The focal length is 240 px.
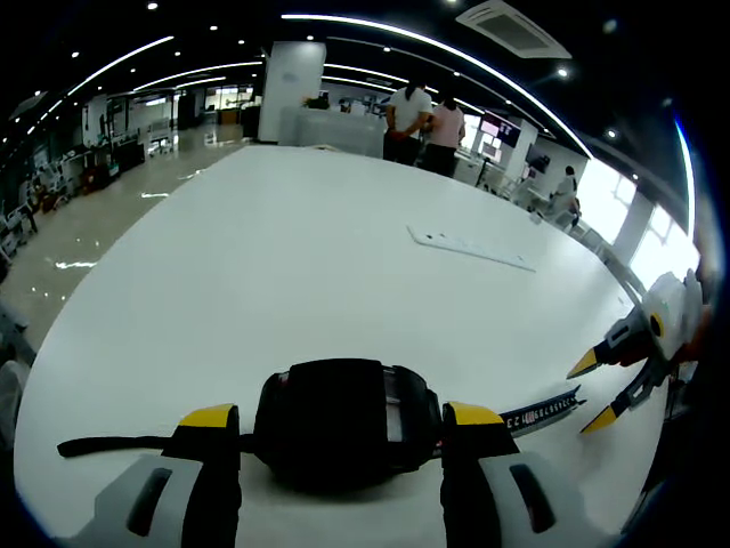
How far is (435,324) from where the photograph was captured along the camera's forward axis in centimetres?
23.1

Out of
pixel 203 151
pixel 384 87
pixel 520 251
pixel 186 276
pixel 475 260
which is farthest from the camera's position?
pixel 384 87

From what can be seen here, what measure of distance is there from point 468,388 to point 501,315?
0.134 meters

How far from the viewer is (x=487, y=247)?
1.348 feet

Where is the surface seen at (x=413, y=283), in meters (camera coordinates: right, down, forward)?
(0.072, -0.006, 0.273)

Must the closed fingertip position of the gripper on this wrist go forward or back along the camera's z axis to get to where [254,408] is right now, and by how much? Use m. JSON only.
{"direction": "forward", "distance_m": 0.024}

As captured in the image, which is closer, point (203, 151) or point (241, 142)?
point (203, 151)

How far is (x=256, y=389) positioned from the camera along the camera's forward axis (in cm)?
15.0

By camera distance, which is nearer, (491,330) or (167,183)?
(491,330)

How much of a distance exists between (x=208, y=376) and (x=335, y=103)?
21.729 feet

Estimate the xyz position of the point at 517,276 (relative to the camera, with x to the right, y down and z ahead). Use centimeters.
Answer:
(29.4, -2.2, 35.6)

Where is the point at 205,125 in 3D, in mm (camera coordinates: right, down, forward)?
(-3500, -3951, 4045)

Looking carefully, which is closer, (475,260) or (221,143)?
(475,260)

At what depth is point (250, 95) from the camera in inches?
155.29

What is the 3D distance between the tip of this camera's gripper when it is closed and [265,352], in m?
0.091

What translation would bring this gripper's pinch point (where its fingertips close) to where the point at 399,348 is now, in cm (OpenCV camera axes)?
(3.8, -0.7, 8.6)

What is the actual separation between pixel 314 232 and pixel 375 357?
192mm

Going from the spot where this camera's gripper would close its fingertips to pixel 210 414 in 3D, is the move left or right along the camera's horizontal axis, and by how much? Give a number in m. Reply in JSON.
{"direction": "left", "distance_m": 0.061}

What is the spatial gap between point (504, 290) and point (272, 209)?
0.373m

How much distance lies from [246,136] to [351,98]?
2.752m

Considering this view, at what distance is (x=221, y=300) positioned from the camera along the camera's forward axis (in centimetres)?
19.9

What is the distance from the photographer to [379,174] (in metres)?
0.613

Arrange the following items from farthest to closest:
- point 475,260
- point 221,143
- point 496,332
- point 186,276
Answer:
point 221,143, point 475,260, point 496,332, point 186,276

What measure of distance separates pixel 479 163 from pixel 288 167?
3654mm

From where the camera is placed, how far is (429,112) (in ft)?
6.652

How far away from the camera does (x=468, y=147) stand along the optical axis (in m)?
3.336

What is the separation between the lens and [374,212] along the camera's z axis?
15.66 inches
